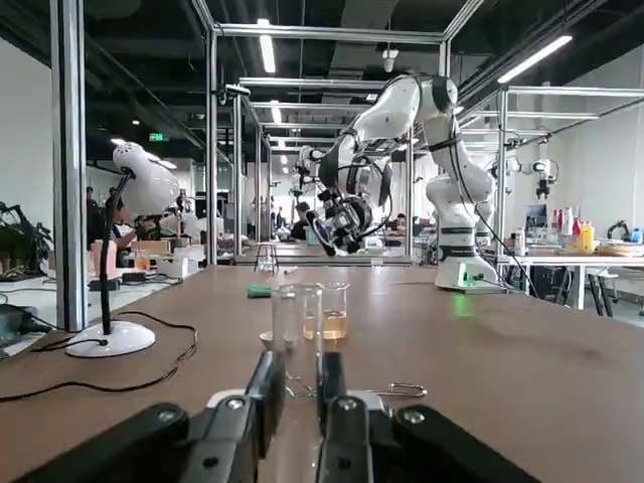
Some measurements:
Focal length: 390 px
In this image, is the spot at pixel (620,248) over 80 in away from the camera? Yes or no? Yes.
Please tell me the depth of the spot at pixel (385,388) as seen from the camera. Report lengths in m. Looks like 0.512 m.
